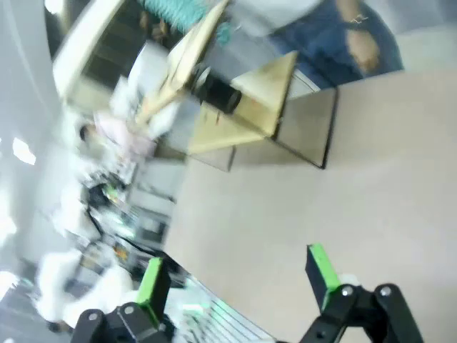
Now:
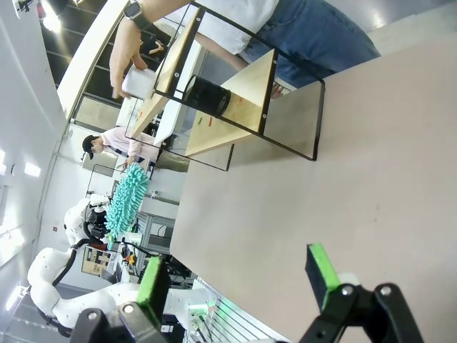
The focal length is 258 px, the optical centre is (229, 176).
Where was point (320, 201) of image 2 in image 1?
[329, 210]
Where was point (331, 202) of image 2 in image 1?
[340, 212]
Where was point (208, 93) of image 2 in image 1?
[218, 90]
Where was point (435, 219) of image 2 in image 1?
[445, 237]
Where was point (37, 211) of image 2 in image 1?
[29, 199]
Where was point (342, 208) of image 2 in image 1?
[351, 219]
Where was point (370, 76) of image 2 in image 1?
[386, 87]
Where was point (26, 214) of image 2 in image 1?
[18, 202]
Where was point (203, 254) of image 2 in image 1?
[201, 255]
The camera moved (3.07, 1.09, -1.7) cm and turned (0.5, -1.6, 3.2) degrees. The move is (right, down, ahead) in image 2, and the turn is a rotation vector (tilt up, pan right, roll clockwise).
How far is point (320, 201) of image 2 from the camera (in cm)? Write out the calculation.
Same point in image 1: (329, 210)
Lens distortion: too large to triangulate
Depth ≈ 49.2 cm
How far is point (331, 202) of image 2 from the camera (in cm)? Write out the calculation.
Same point in image 1: (340, 212)
Lens distortion: too large to triangulate
Depth ≈ 46.6 cm
